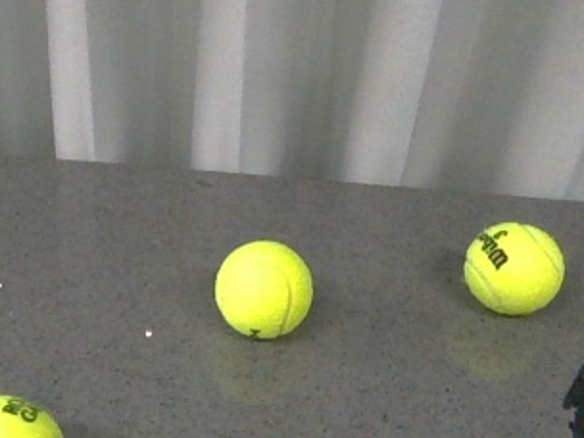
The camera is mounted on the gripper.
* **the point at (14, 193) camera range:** 25.9 inches
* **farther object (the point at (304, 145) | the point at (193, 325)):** the point at (304, 145)
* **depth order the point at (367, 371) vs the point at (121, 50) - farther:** the point at (121, 50)
